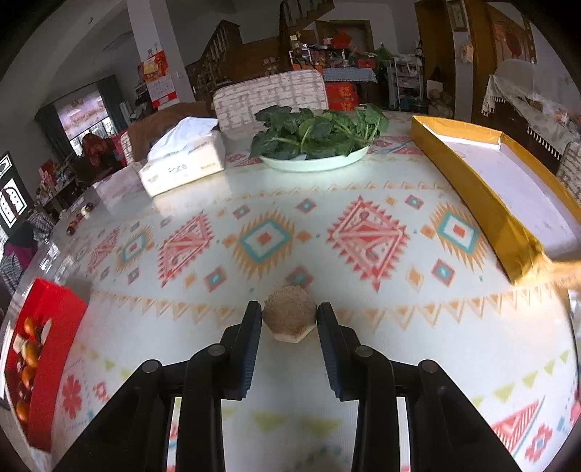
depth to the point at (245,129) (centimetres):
49.7
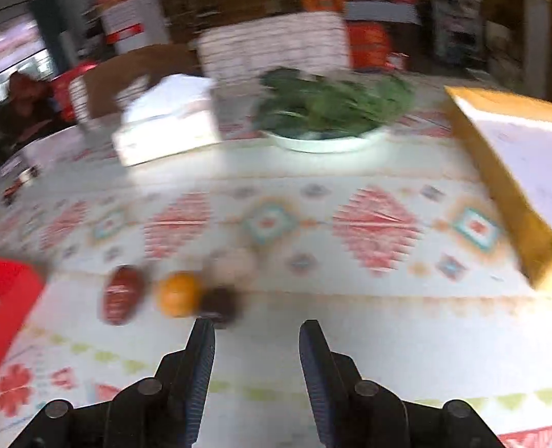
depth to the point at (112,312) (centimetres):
19.8
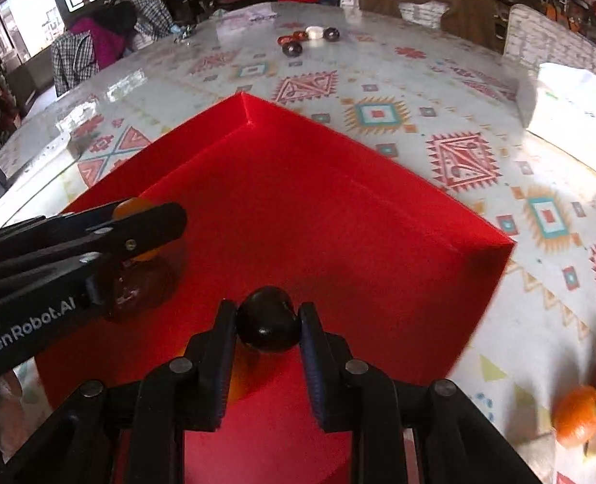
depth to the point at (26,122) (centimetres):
39.2
